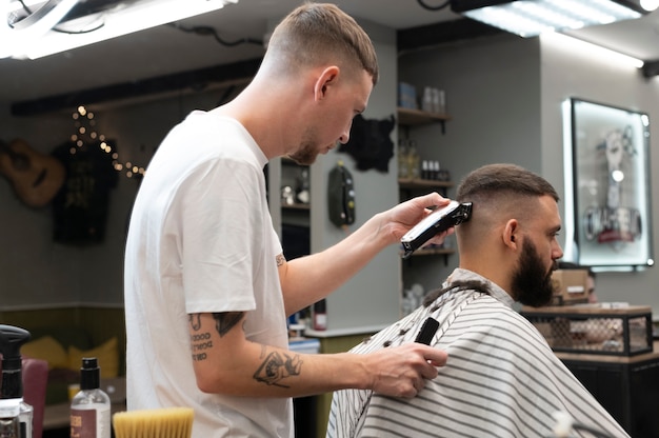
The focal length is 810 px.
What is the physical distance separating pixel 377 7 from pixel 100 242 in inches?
94.5

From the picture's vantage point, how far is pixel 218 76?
6.27m

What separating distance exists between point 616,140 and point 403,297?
7.59 ft

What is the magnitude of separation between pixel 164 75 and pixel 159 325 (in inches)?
191

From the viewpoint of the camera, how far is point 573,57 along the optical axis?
645cm

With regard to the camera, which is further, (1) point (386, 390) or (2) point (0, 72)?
(2) point (0, 72)

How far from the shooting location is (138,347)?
1409 mm

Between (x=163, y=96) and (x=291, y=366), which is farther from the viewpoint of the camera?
(x=163, y=96)

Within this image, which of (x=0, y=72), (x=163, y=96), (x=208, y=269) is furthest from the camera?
(x=163, y=96)

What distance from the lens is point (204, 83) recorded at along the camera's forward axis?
246 inches

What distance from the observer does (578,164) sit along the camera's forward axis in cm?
638

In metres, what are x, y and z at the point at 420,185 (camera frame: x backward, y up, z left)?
(-6.42, 0.26, -0.72)

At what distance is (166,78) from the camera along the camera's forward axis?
19.6 ft

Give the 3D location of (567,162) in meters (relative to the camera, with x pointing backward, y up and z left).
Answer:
(-6.29, 0.44, -1.86)

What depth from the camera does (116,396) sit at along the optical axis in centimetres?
484

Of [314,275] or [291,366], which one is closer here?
[291,366]

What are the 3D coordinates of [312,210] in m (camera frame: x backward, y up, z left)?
(-5.48, 0.06, 0.12)

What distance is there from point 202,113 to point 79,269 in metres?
3.91

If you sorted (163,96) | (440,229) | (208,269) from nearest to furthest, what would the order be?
1. (208,269)
2. (440,229)
3. (163,96)

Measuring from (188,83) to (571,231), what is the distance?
319cm

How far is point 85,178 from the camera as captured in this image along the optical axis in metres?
5.29

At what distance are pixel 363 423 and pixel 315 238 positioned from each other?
3759mm

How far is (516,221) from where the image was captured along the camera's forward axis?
1979 mm
